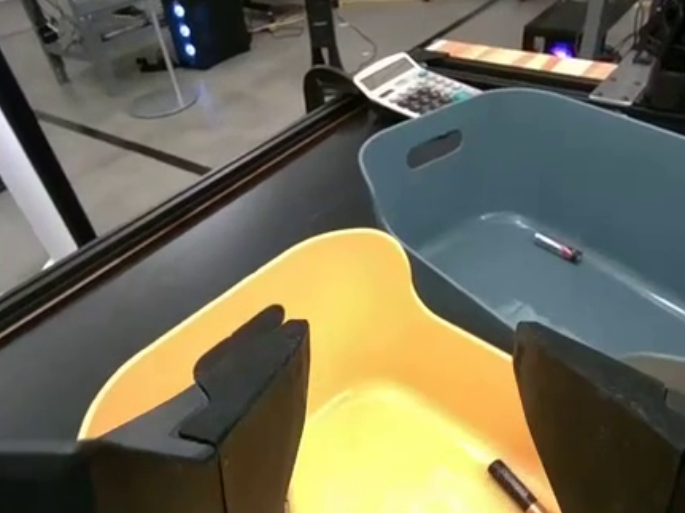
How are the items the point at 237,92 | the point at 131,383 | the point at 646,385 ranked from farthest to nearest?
the point at 237,92 → the point at 131,383 → the point at 646,385

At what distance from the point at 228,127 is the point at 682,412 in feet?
11.55

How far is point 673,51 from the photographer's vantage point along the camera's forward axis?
1.861 feet

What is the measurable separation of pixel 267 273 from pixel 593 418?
0.24 m

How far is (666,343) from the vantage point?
1.203 feet

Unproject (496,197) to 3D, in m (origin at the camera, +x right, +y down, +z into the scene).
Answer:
(0.151, -0.057, 0.497)

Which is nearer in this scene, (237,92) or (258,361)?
(258,361)

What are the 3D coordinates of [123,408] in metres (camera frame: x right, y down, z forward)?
(-0.101, 0.070, 0.240)

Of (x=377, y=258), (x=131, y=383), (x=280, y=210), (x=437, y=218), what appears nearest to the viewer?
(x=131, y=383)

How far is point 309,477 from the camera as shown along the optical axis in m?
0.32

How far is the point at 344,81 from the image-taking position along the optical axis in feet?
2.55

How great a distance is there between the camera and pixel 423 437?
328mm

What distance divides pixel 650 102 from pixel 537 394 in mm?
698

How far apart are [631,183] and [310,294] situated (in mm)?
276

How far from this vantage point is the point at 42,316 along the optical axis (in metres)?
0.48

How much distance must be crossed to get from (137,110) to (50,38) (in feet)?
4.89

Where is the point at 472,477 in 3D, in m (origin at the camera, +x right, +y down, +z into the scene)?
(0.078, 0.133, 0.304)

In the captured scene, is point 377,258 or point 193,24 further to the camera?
point 193,24

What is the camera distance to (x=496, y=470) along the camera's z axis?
0.971 ft

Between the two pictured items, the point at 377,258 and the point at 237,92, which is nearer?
the point at 377,258

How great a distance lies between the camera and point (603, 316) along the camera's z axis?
15.55 inches

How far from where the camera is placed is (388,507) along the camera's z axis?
297 millimetres

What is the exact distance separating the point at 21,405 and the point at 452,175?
39.7 cm
